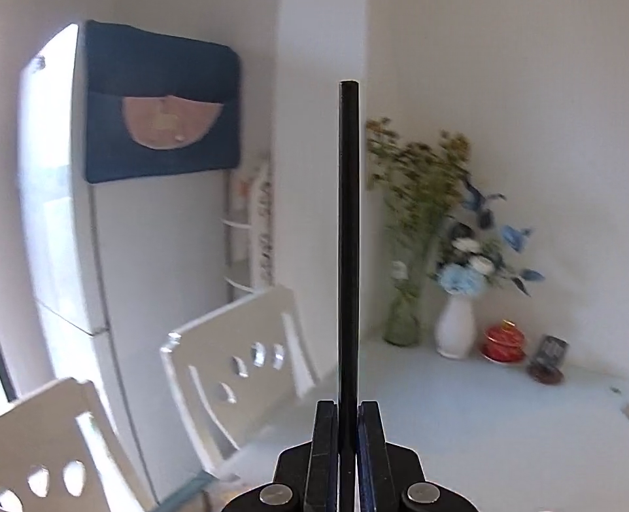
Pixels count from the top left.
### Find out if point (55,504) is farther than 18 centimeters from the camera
yes

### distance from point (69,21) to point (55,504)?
approx 168.9 centimeters

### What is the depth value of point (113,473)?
Its depth is about 51.0 centimeters.

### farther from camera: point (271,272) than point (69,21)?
no

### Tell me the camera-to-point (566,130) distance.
It's 75.9 centimeters away.

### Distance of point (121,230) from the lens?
Maybe 99.1 centimeters.

